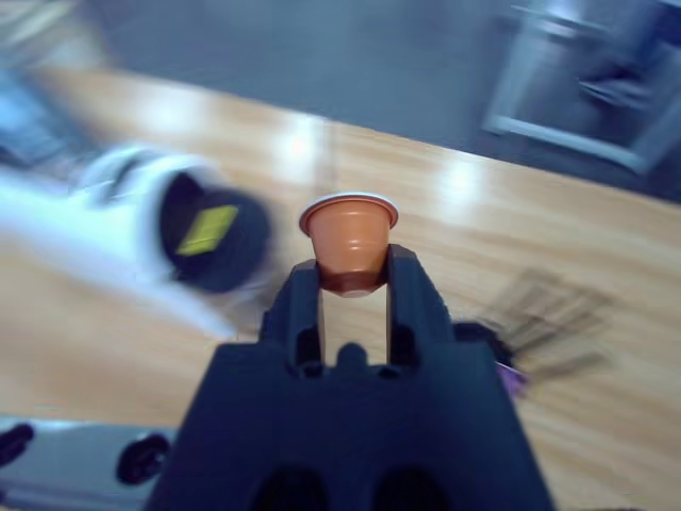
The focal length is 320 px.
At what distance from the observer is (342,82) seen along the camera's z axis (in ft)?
5.829

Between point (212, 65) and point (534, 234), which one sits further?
point (212, 65)

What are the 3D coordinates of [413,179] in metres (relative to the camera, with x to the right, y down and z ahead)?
(0.103, -0.146, 0.507)

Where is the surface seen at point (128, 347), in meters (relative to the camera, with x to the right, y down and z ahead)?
(-0.266, 0.093, 0.378)

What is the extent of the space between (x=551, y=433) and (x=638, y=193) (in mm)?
1703

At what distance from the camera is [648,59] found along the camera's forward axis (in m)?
1.411

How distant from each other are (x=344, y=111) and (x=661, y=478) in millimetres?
1755

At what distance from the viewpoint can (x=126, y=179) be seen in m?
0.213

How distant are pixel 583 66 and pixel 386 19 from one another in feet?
4.041

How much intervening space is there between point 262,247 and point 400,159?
356 millimetres

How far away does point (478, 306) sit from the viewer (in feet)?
1.357

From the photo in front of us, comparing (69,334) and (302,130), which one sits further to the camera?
(302,130)

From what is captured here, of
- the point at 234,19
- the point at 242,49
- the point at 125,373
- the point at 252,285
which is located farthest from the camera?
the point at 234,19

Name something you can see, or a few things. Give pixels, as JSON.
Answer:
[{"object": "orange capsule", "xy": [349, 240]}]

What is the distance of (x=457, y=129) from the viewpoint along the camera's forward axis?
1.631 m

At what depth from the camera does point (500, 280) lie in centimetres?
43.1

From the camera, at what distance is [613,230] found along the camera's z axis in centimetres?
47.4

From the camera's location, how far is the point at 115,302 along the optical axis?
40.2 cm
